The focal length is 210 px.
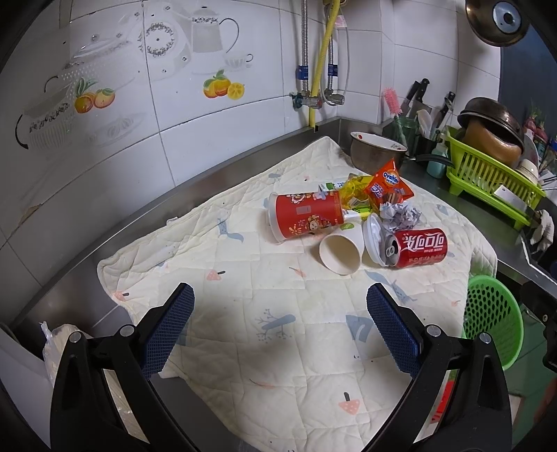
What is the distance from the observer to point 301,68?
43.7cm

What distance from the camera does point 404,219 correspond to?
0.315 metres

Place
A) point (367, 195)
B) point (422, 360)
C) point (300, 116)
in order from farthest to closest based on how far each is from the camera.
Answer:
1. point (300, 116)
2. point (367, 195)
3. point (422, 360)

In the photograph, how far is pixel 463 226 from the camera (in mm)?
398

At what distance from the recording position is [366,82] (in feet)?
1.894

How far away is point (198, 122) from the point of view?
1.113 feet

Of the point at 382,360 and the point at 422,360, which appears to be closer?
the point at 422,360

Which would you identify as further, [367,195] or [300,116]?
[300,116]

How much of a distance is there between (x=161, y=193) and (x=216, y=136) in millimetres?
154

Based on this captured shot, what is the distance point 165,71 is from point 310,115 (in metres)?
0.451

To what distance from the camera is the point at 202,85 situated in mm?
306

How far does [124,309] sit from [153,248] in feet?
0.405

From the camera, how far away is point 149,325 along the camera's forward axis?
0.070 metres

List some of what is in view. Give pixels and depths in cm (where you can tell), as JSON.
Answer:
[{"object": "red printed cup", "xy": [305, 216], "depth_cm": 33.8}, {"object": "white paper cup", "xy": [343, 250], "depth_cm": 33.0}, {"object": "quilted cloth", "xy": [244, 334], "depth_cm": 26.4}, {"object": "red cola can", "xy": [420, 247], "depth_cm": 29.1}, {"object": "orange Ovaltine wrapper", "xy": [388, 186], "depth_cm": 34.3}, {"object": "green mesh basket", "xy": [493, 323]}]

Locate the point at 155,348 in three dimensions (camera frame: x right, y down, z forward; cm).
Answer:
(-5.1, 5.0, 6.5)

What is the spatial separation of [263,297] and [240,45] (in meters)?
0.474

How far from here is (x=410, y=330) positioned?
67mm

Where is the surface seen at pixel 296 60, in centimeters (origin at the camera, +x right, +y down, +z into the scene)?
(4.2, -43.4, 44.4)
